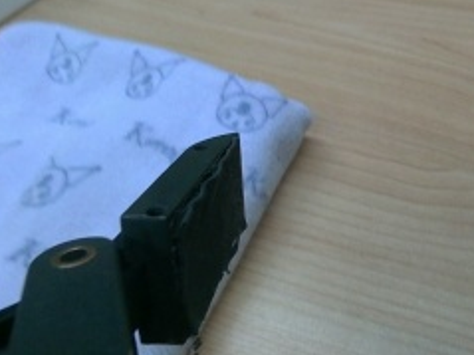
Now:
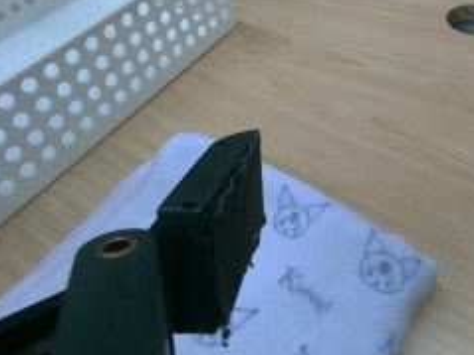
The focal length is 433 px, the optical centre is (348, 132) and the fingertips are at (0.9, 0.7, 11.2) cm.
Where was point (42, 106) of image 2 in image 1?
out of view
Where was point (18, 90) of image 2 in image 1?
out of view
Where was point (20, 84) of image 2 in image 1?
out of view
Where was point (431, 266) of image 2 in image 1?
[299, 108]
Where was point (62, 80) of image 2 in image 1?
out of view
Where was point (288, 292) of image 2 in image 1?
[137, 146]
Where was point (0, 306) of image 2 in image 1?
out of view
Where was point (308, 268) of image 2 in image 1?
[159, 122]
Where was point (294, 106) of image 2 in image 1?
[170, 9]
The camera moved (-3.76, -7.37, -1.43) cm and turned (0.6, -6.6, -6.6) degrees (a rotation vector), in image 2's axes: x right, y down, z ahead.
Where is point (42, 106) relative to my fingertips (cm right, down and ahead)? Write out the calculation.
Same point in image 1: out of view, so can't triangulate
Depth ≈ 25.8 cm
Right of the camera ≈ -18.4 cm
Down from the camera ≈ -1.6 cm
From the fingertips = (right, down, depth) − fingertips = (-18.4, -1.6, 25.8) − (0.9, 0.7, 11.2) = (-19.3, -2.3, 14.6) cm
If I closed now, would that point be between the fingertips? no
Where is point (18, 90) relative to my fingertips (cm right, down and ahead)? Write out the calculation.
Same point in image 1: out of view, so can't triangulate
Depth ≈ 24.1 cm
Right of the camera ≈ -18.6 cm
Down from the camera ≈ -2.4 cm
From the fingertips = (right, down, depth) − fingertips = (-18.6, -2.4, 24.1) − (0.9, 0.7, 11.2) = (-19.5, -3.1, 12.9) cm
If I closed now, would that point be between the fingertips? no
